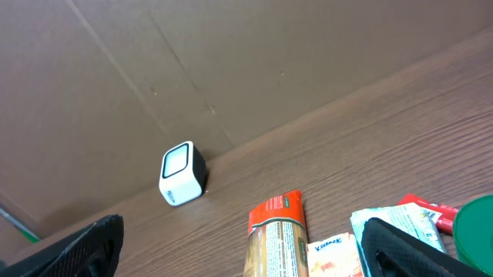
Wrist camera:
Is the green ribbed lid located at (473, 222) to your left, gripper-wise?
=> no
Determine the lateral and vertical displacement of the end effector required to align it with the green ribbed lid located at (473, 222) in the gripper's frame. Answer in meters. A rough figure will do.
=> right: 0.14 m; down: 0.04 m
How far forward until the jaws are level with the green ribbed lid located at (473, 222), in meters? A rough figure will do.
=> 0.05 m
